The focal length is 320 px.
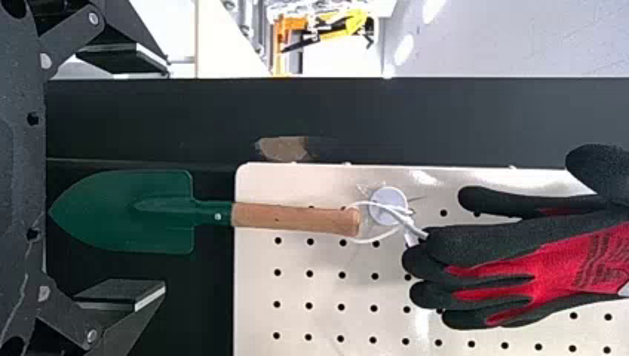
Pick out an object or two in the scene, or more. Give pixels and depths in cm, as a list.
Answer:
- green trowel (126,212): 26.1 cm

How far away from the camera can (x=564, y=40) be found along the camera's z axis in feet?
11.98

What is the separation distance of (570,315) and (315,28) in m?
5.00

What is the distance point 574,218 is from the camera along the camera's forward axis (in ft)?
0.56

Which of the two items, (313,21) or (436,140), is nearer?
(436,140)

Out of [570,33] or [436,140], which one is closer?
[436,140]

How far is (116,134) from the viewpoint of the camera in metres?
0.34

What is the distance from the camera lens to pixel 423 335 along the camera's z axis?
0.931 feet

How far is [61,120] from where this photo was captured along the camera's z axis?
0.35 meters

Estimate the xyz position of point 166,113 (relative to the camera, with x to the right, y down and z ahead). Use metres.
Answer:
(-0.157, -0.068, 0.340)

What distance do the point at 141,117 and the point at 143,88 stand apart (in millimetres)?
32

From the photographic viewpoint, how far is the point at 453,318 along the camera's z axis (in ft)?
0.66

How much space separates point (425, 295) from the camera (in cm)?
18.6

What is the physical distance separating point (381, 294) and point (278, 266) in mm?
96

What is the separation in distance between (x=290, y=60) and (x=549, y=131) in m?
5.31

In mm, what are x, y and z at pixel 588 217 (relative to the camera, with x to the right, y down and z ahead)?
(147, 22, 170)

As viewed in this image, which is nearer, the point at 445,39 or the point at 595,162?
the point at 595,162

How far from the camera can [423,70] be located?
16.001 feet
